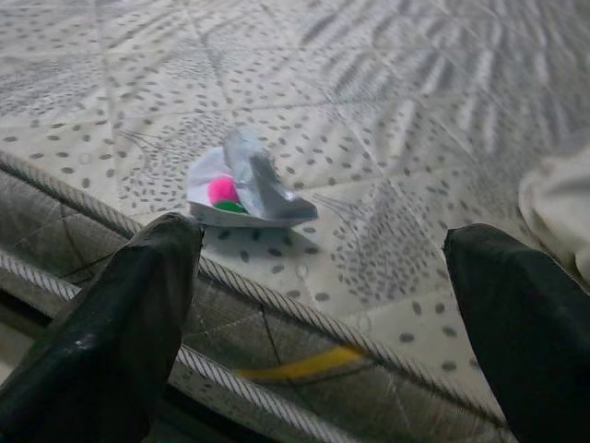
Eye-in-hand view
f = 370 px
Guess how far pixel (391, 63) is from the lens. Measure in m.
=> About 0.425m.
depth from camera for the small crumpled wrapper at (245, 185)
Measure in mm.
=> About 228mm.
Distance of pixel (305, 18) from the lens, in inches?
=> About 18.3in.
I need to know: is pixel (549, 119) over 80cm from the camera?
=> No.
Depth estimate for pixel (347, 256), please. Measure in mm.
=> About 245mm.
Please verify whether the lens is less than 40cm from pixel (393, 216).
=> Yes.
